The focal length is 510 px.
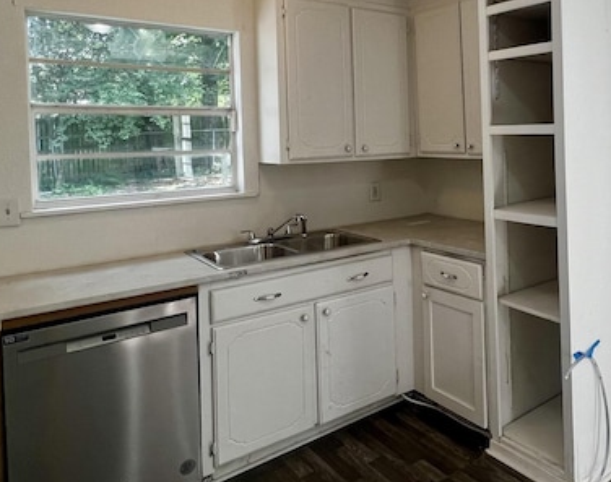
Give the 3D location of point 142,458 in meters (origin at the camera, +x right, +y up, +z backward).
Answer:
(-0.63, -0.83, -2.08)

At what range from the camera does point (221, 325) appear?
2245mm

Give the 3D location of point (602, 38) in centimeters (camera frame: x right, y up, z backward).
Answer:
(125, 86, -206)

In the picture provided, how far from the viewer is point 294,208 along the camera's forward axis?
306 centimetres

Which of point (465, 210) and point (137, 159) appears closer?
point (137, 159)

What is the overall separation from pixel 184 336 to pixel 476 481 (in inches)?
54.9

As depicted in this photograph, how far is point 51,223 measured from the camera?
2.35 metres

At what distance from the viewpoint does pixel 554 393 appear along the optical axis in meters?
2.76

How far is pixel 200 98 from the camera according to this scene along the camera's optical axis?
2.75 metres

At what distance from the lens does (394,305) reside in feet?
9.20

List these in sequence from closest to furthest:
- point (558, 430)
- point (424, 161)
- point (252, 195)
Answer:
point (558, 430)
point (252, 195)
point (424, 161)

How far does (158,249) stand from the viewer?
264 cm

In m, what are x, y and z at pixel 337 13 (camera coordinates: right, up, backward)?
(0.18, 1.28, -2.77)

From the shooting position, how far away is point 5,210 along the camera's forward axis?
224cm

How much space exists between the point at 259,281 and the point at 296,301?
0.76 ft

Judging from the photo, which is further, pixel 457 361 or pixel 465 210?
pixel 465 210

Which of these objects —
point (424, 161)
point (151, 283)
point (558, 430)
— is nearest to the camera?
point (151, 283)

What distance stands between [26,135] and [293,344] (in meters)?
1.53

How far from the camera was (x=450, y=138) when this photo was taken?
2.91 metres

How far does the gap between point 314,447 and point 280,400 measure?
34 centimetres

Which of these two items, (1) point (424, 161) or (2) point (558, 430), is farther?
(1) point (424, 161)

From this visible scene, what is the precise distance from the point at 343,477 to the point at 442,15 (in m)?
2.47

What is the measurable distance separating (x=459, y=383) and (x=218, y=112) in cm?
191
